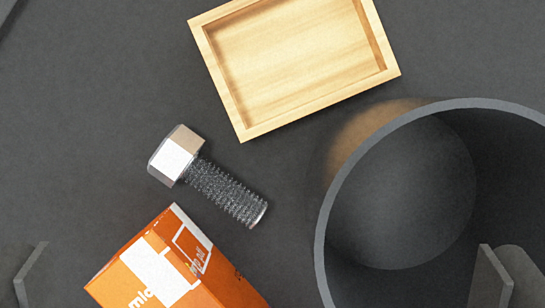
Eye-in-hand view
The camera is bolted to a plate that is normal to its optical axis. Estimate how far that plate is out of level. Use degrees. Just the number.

7

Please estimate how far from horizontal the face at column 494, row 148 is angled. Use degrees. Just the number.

88

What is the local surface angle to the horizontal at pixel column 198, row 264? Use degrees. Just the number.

90

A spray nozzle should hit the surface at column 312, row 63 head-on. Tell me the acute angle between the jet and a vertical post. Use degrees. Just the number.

0

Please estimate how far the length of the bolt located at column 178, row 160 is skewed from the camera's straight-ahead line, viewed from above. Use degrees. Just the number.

53

